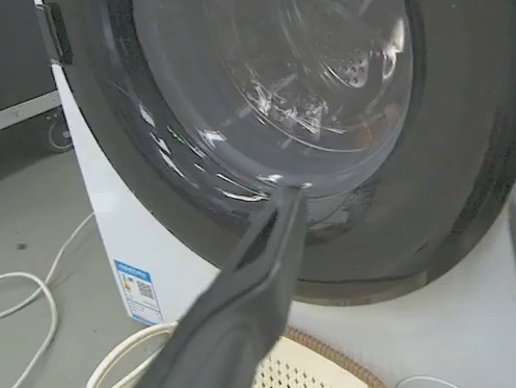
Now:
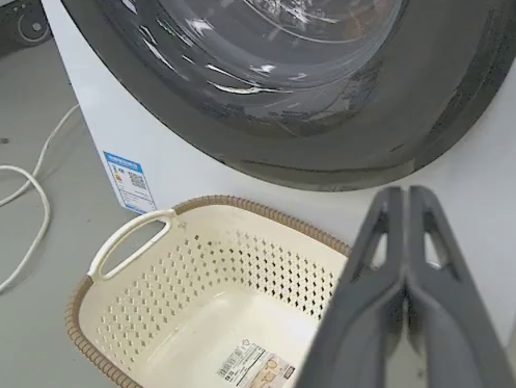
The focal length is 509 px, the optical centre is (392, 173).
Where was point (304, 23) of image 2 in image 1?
[315, 133]
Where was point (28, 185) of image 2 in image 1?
[39, 293]
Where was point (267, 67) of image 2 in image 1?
[274, 176]
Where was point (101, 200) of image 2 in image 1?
[108, 309]
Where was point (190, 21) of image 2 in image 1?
[203, 133]
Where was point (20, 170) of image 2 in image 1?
[32, 277]
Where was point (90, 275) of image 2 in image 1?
out of view
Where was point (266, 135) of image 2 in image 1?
hidden
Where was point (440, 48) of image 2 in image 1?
[446, 159]
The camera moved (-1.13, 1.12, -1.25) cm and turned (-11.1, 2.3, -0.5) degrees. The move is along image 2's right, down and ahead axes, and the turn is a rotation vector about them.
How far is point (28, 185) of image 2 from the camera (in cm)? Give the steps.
Match in image 1: (39, 293)
Lens distortion: too large to triangulate
Estimated depth ~ 86.6 cm
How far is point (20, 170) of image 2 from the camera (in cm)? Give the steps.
Match in image 1: (32, 277)
Lens distortion: too large to triangulate
Estimated depth ~ 89.1 cm
